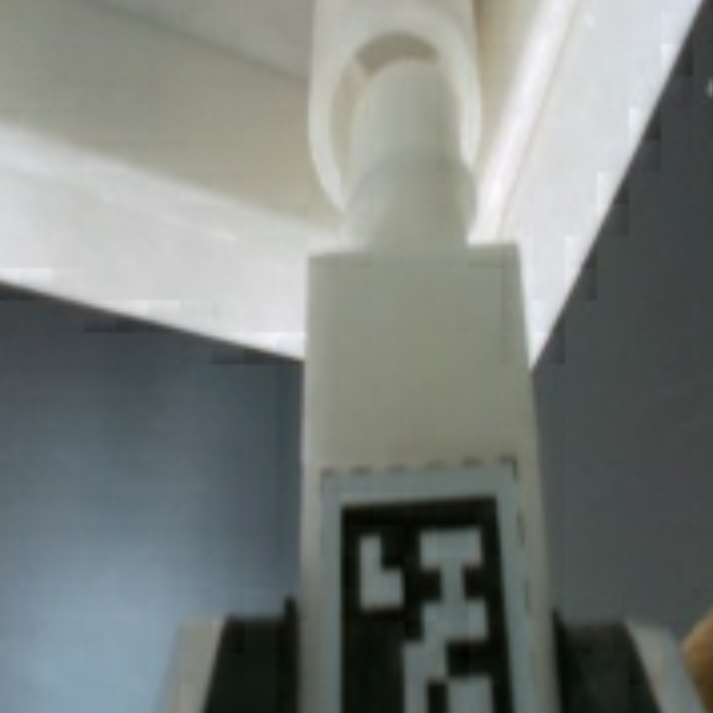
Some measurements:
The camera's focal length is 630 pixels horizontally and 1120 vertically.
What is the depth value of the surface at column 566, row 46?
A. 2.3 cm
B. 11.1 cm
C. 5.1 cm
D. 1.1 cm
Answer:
B
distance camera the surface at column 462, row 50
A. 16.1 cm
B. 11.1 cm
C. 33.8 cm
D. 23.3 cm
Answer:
B
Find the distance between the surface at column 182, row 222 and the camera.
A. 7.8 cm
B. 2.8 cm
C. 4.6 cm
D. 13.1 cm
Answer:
D
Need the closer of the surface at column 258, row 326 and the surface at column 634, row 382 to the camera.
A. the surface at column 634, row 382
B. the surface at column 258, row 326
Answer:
B
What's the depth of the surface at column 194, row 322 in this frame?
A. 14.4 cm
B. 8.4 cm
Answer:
A
